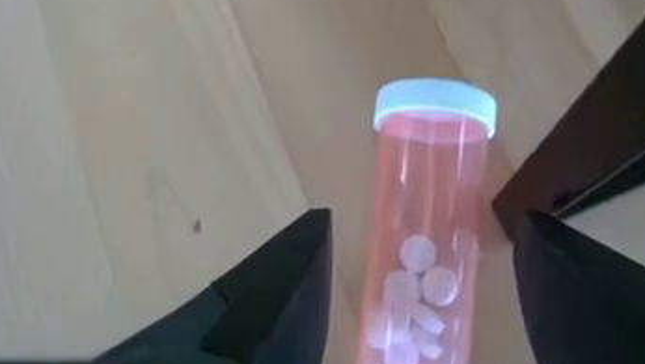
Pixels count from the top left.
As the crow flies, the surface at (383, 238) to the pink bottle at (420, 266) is 0.010 m.
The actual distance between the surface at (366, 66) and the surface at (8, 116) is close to 0.086 m.
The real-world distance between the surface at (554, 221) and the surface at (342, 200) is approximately 0.048 m.
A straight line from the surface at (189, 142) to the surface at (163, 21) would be 0.034 m long.
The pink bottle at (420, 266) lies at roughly 0.122 m from the camera.
